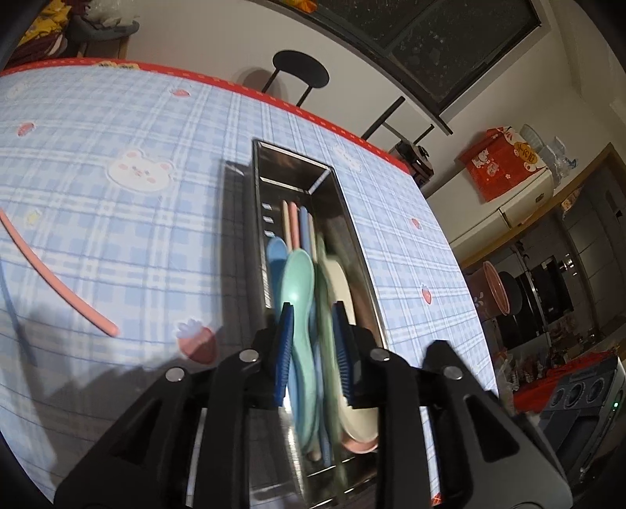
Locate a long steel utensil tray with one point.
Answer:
(348, 212)

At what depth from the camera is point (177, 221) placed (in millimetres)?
163

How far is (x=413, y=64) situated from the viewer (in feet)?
3.373

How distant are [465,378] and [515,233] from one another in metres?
2.105

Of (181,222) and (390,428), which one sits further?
(181,222)

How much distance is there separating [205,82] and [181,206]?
27.2 cm

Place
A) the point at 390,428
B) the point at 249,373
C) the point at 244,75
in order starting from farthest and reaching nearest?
the point at 244,75, the point at 249,373, the point at 390,428

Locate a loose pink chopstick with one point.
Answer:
[59, 282]

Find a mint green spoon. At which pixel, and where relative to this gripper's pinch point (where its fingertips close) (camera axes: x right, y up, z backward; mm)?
(299, 282), offset (-9, 13, -38)

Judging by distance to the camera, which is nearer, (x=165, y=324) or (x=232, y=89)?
(x=165, y=324)

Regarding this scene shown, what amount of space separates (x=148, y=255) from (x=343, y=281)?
146 mm

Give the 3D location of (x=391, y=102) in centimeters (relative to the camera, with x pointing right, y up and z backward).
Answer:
(44.4, 84.5, -113.3)

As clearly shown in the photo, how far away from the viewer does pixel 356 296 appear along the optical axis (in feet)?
0.625

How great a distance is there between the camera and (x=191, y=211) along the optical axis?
0.573 feet

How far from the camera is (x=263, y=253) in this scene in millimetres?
144

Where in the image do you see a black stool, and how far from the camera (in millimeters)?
(301,71), 757 millimeters

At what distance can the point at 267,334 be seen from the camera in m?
0.096

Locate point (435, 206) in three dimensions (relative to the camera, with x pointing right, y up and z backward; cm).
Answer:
(95.5, 34.9, -170.0)

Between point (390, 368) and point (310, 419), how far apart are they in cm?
8.4

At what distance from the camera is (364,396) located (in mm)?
68

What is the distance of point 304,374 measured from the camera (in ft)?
0.441
